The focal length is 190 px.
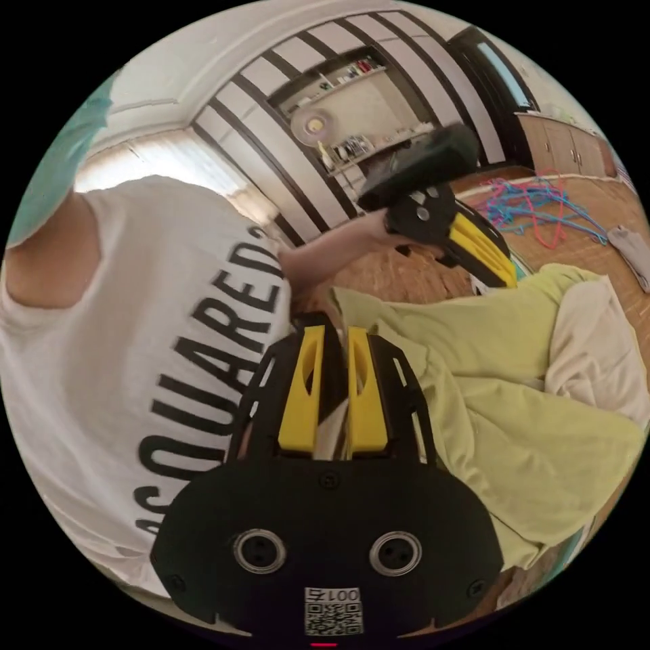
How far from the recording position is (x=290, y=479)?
44 millimetres

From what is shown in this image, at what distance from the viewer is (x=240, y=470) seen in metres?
0.045

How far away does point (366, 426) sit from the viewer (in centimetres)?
6.5

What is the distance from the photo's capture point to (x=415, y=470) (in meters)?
0.045

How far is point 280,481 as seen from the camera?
0.044 metres

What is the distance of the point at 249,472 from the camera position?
4.5cm

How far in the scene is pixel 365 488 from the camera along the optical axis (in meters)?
0.042

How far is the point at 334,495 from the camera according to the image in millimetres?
41

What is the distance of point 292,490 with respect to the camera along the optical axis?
0.137 ft

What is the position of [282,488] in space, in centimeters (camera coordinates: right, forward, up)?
(-1.2, 4.2, -4.4)
